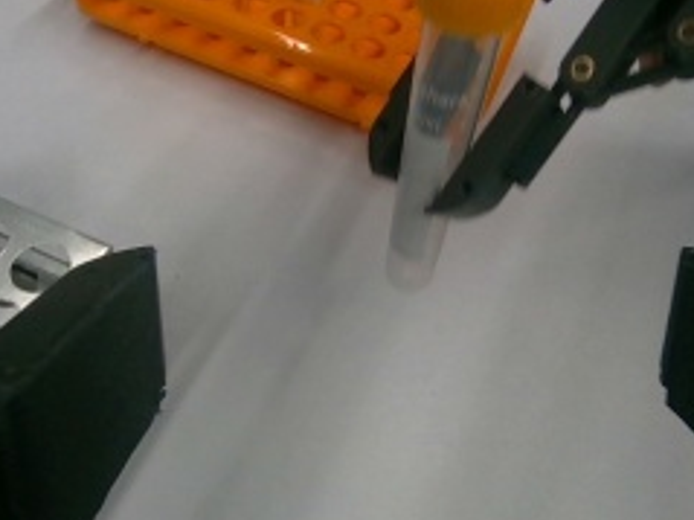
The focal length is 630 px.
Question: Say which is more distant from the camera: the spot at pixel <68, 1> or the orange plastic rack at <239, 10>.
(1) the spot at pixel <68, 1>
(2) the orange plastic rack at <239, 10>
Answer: 1

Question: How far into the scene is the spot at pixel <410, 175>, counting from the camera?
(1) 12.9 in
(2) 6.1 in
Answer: 2

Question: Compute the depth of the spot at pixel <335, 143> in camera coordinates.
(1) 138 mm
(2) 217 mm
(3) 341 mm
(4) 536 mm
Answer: 3

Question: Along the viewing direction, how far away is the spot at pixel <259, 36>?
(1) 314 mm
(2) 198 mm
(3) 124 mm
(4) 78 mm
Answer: 1

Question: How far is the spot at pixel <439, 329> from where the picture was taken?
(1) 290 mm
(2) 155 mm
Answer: 1

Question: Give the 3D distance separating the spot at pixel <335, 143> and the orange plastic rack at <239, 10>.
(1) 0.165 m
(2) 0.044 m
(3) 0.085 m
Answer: 3

